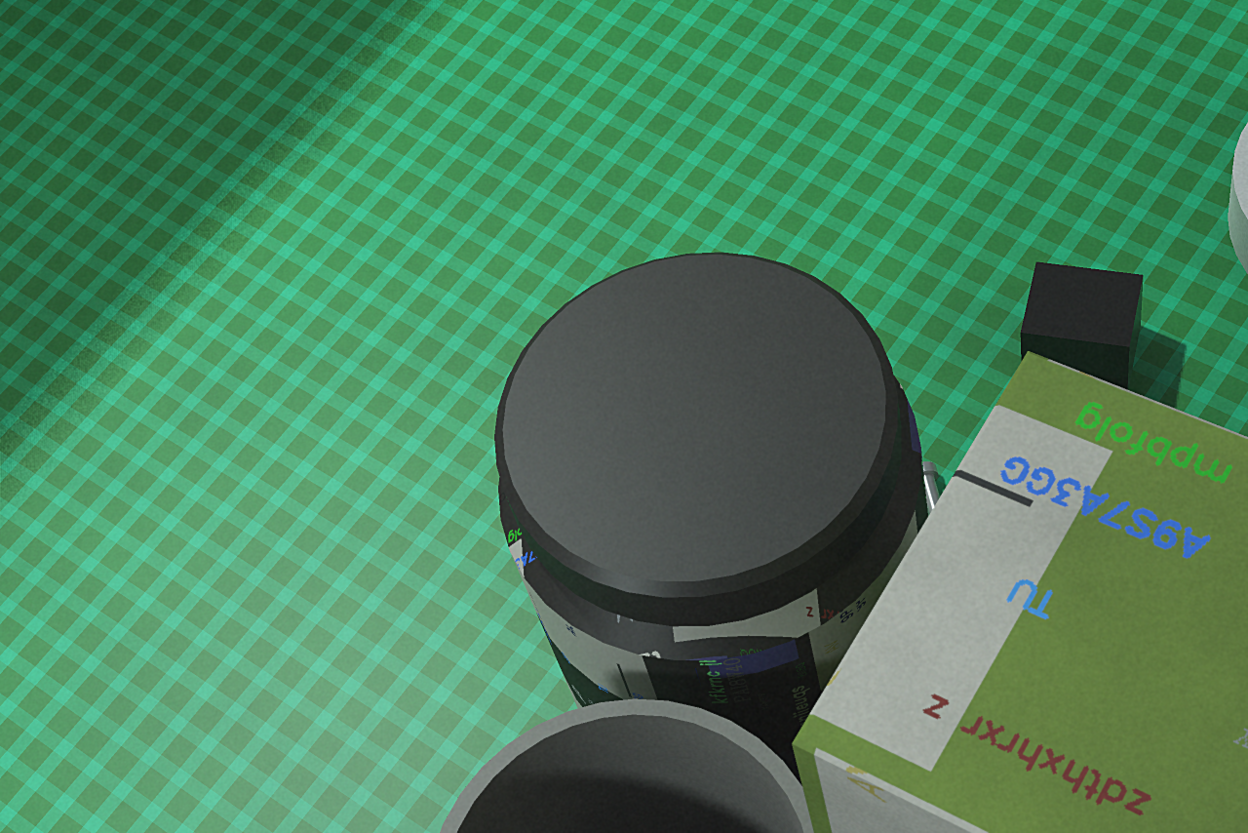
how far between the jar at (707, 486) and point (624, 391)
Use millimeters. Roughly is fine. approx. 26 millimetres
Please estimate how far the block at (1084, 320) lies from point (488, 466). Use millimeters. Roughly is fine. approx. 151 millimetres
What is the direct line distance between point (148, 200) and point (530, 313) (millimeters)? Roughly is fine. approx. 123 millimetres
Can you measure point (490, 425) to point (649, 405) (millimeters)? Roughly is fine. approx. 169 millimetres
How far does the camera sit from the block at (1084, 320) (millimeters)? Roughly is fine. approx. 524 millimetres
